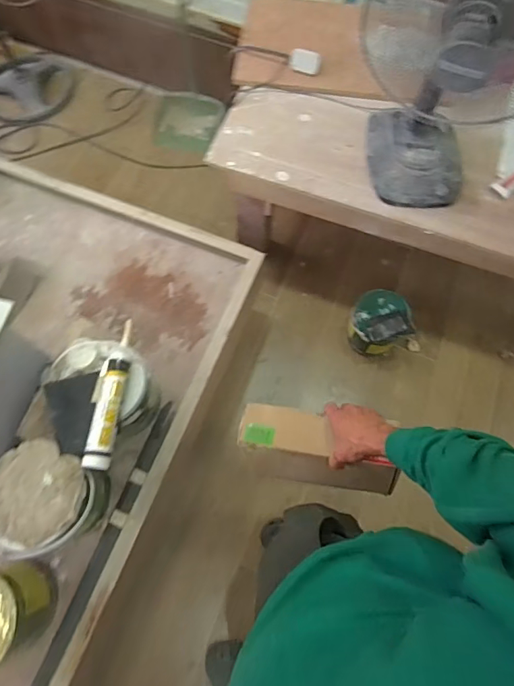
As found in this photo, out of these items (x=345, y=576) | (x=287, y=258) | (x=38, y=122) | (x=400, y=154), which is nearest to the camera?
(x=345, y=576)

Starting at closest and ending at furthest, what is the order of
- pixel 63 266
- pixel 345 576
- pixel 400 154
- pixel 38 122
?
1. pixel 345 576
2. pixel 400 154
3. pixel 63 266
4. pixel 38 122

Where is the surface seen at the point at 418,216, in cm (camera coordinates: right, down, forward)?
(42.1, -33.5, 113.3)

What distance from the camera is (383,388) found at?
5.084ft

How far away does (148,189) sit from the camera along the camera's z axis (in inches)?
74.15

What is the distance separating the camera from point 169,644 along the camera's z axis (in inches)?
55.67

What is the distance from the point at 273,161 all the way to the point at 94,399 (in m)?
0.731

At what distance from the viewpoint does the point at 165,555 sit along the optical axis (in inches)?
57.53

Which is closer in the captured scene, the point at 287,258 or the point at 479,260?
the point at 479,260

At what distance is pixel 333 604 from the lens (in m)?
0.494

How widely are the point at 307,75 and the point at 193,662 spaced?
1694mm

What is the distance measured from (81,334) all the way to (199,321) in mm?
309

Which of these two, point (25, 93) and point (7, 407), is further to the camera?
point (25, 93)

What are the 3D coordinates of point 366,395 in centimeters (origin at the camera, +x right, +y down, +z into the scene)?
(36.8, 16.0, 155.1)

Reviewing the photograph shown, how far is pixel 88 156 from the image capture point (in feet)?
5.932

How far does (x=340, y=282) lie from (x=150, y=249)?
69.6cm

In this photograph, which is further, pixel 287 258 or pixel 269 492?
pixel 287 258

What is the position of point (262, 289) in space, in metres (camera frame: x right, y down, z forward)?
(0.022, -0.201, 1.580)

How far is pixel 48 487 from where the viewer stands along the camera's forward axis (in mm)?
911

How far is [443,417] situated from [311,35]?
1283 mm

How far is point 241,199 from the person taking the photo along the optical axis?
140.5 cm

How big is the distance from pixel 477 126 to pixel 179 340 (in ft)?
3.174

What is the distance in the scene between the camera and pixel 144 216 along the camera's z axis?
1300 millimetres
